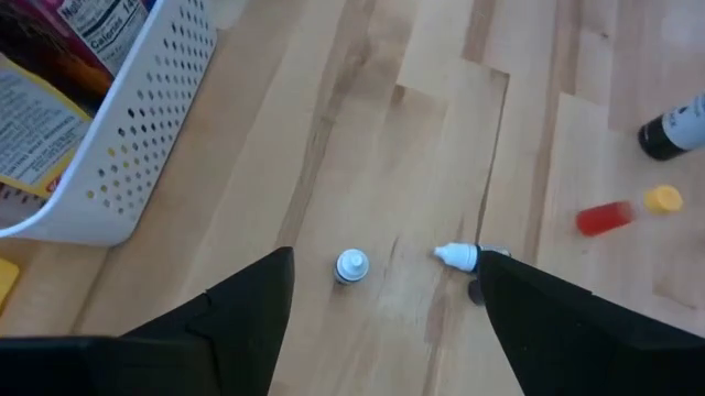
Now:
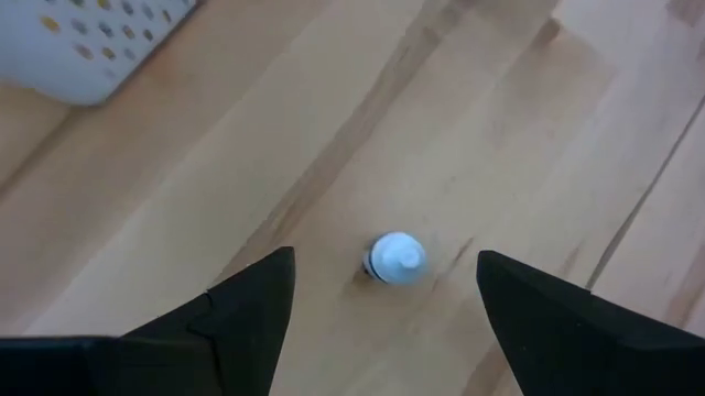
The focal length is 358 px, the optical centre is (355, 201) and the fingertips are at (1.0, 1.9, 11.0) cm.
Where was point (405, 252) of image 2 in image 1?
[354, 258]
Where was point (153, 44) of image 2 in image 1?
[151, 188]
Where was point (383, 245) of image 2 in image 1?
[342, 260]
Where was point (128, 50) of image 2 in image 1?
[140, 198]
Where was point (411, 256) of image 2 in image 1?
[358, 259]
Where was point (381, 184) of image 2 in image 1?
[330, 222]
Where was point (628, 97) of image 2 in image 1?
[459, 118]
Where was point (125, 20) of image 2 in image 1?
[136, 180]
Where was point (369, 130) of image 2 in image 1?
[310, 192]
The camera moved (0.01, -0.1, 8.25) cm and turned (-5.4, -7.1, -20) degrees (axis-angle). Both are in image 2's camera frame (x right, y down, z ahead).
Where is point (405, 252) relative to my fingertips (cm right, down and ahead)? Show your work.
Same point in image 1: (354, 258)
Lens distortion: small
With the camera's turn undone = (354, 258) rotated by (5.4, 7.1, 20) degrees = (384, 229)
Shift in y = 229 - 252 = -23 px
Pixels from centre = 229 - 201 = 28 px
Depth = (focal length × move down - pixels from centre × move ahead) / shift = (358 × (-0.1) - 28 × 8.25) / (-23) = (-35.8 - 231) / (-23) = -266.8 / (-23) = 11.6 cm
Right of the camera = (x - centre x) × depth / focal length = (405 - 355) × 11.6 / 358 = 1.6 cm
Down from the camera = (y - centre y) × depth / focal length = (252 - 201) × 11.6 / 358 = 1.7 cm
From the fingertips = (right, down, depth) - fingertips = (1.6, 1.7, 11.6) - (1.0, 1.9, 11.0) = (0.6, -0.2, 0.6) cm
Between the fingers? maybe
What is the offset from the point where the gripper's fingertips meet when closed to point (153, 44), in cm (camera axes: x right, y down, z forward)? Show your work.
Same point in image 1: (151, 188)
Lens distortion: small
With the camera's turn undone = (151, 188) rotated by (5.4, 7.1, 20) degrees = (224, 97)
Shift in x = 224 - 153 = 71 px
Pixels from centre = 224 - 355 = -131 px
Depth = (focal length × move right - pixels from centre × move ahead) / shift = (358 × 0.01 - (-131) × 8.25) / 71 = (3.58 - (-1080.75)) / 71 = 1084.33 / 71 = 15.3 cm
Right of the camera ≈ -8.8 cm
Down from the camera ≈ -6.8 cm
From the fingertips = (right, down, depth) - fingertips = (-8.8, -6.8, 15.3) - (1.0, 1.9, 11.0) = (-9.8, -8.7, 4.3) cm
Between the fingers? no
